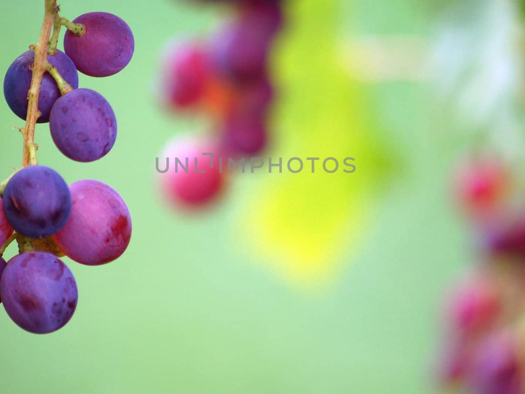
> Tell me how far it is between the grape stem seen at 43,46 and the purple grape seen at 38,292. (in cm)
6.1
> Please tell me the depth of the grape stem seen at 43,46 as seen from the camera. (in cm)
23.4
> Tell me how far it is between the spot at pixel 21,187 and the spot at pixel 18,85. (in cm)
2.9
